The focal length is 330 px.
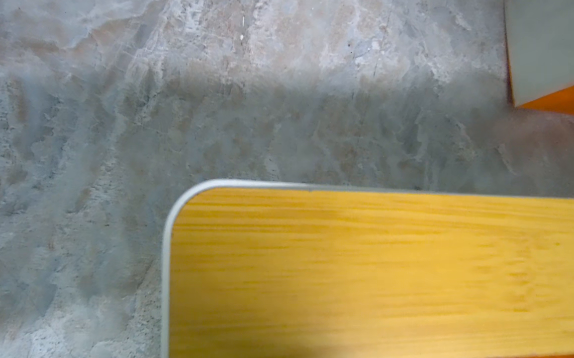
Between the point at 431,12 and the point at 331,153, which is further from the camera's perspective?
the point at 431,12

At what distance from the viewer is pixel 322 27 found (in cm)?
21.2

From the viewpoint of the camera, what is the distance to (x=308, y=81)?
0.204 meters

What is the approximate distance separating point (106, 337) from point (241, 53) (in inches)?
6.08

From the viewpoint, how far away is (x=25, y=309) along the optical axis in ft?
0.446

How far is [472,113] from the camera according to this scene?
0.806 feet

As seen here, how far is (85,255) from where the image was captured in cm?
14.8

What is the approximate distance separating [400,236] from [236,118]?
11.9 centimetres

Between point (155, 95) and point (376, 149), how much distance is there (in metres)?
0.131

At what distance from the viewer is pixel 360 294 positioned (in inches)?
3.33

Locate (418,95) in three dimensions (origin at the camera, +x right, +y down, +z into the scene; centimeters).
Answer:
(8.3, -4.8, 23.1)

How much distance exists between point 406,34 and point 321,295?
0.201m

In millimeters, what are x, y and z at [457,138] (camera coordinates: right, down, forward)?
(112, -23, 238)

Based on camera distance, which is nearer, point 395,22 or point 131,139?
point 131,139

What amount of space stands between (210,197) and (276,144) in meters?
0.116

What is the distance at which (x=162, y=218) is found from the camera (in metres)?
0.164

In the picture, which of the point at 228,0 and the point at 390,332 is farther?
the point at 228,0

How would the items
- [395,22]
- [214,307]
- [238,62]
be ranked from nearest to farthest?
1. [214,307]
2. [238,62]
3. [395,22]

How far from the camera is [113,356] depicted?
145mm

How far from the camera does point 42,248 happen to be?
0.468 feet

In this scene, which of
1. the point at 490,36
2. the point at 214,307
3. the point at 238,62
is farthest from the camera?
the point at 490,36

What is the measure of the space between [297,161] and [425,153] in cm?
8.9

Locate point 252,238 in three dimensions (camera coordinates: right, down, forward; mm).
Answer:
(-9, 14, 79)
